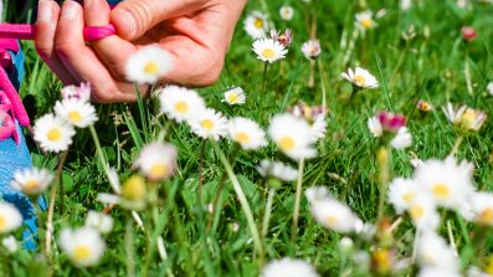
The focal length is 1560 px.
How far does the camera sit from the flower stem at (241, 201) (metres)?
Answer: about 0.887 metres
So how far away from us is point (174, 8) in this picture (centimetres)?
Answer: about 96.9 centimetres
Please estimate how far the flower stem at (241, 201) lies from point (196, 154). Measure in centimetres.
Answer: about 12.4 centimetres
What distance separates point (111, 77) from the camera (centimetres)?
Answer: about 95.3 centimetres
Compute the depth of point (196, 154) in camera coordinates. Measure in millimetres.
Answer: about 1008 millimetres
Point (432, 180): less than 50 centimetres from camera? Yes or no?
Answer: no
